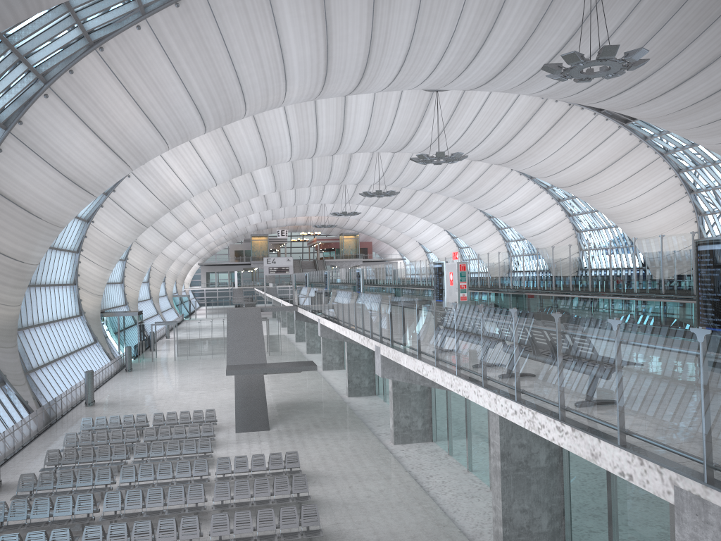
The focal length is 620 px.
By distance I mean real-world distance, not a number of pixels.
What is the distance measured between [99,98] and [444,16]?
49.0 ft

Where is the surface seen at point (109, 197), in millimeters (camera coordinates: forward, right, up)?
(42000, -16884, 4902)

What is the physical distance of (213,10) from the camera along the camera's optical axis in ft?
78.3

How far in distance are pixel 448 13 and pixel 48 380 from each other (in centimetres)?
2732

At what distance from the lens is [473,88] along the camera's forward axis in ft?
119

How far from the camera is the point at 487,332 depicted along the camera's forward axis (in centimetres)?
783

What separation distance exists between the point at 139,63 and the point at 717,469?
81.7 ft

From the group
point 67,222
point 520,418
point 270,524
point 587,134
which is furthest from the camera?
point 587,134

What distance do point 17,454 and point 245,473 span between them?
391 inches

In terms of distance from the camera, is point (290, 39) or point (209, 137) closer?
point (290, 39)

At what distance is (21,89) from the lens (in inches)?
867

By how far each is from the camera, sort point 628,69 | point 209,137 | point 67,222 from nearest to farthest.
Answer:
1. point 628,69
2. point 67,222
3. point 209,137

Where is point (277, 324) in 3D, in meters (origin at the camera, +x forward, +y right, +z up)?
(52.54, -6.96, -4.53)

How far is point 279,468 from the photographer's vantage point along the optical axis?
64.7 ft

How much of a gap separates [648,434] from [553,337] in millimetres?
1545

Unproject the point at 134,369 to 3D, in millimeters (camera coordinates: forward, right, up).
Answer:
(46348, -16803, -7343)

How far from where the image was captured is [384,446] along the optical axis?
23517 mm

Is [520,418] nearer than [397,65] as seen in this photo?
Yes

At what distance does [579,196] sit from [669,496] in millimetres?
55473

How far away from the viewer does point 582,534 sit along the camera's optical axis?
548 inches

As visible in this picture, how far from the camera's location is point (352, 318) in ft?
55.6

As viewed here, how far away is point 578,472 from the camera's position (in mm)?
14026
